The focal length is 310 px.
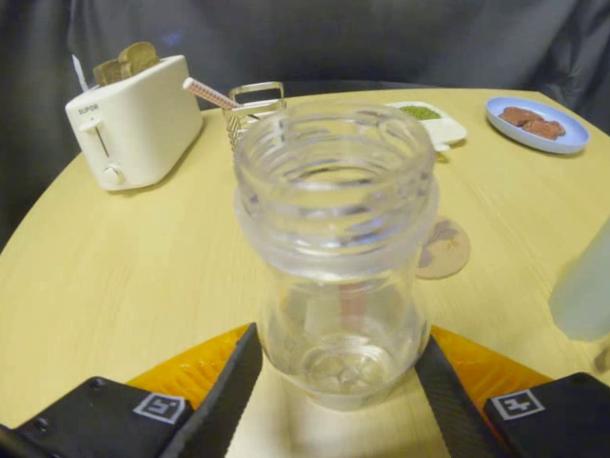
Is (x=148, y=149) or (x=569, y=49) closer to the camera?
(x=148, y=149)

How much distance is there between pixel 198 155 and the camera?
0.418 metres

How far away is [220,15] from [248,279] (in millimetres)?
669

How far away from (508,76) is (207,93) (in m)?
0.802

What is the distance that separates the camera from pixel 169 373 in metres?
0.099

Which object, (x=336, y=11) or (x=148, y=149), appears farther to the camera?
(x=336, y=11)

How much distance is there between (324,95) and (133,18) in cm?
54.0

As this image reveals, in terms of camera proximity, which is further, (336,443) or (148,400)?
(336,443)

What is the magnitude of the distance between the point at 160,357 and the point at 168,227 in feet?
0.531

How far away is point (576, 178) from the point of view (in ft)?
1.027

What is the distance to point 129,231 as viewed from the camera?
12.47 inches

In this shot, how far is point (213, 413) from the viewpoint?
0.081 metres

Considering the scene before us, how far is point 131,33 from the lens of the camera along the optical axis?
1.685 ft

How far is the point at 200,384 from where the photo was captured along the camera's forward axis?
94 millimetres

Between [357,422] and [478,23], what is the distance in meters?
0.905

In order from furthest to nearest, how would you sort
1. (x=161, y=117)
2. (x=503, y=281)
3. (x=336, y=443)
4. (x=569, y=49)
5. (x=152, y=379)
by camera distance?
1. (x=569, y=49)
2. (x=161, y=117)
3. (x=503, y=281)
4. (x=336, y=443)
5. (x=152, y=379)

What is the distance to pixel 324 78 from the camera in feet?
2.162

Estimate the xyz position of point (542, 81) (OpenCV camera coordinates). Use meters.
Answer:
(0.675, -0.487, 0.606)

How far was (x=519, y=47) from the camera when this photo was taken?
0.547 metres

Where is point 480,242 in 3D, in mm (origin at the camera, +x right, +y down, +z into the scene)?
(164, 17, 262)

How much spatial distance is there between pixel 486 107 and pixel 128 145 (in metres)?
0.539

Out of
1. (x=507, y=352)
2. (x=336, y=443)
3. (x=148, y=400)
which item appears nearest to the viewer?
(x=148, y=400)

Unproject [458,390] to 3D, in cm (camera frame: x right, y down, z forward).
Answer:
(4.8, 6.4, 8.2)
